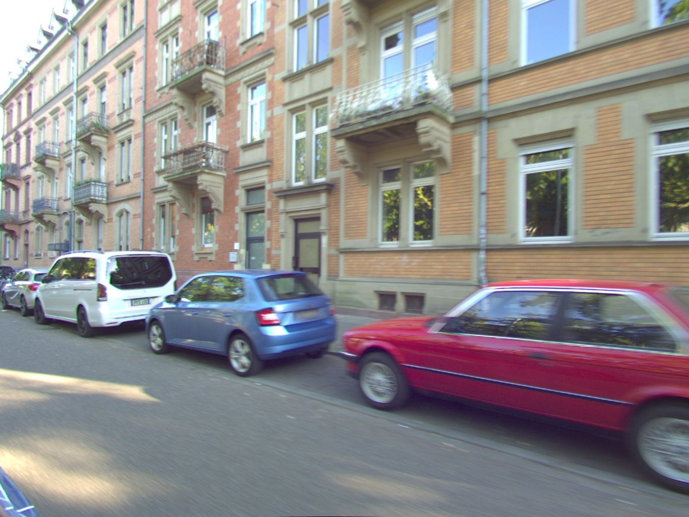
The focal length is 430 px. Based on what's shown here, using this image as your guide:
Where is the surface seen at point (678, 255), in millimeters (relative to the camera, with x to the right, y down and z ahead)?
(5555, -51, 7325)

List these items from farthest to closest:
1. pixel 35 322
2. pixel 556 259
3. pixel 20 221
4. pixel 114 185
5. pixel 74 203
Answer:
1. pixel 20 221
2. pixel 74 203
3. pixel 114 185
4. pixel 35 322
5. pixel 556 259

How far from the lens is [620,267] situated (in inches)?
308

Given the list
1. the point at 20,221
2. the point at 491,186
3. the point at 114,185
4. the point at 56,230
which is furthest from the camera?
the point at 20,221

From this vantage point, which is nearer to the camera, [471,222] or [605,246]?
[605,246]

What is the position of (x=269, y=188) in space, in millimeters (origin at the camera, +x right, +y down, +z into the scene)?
(-2482, -2244, 14084)

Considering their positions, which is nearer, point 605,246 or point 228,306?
point 228,306

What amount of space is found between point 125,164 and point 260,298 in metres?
19.5

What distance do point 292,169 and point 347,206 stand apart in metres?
2.93

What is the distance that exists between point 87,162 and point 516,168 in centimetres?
2493

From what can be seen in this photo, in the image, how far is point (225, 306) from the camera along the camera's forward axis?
6.19 m

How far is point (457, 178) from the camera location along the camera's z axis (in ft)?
32.0

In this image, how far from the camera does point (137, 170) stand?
20594 millimetres

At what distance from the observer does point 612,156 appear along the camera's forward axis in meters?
7.94

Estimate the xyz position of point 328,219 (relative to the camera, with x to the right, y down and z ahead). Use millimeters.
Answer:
(-461, -1108, 12346)

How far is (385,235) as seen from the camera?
1167 cm

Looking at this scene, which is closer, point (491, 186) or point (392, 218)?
point (491, 186)

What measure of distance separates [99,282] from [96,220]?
17829 millimetres

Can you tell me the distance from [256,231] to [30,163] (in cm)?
2820

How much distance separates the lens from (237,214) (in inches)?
602

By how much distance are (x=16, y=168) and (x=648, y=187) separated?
4228 cm

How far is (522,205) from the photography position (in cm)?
918

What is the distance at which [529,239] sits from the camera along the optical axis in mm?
9125
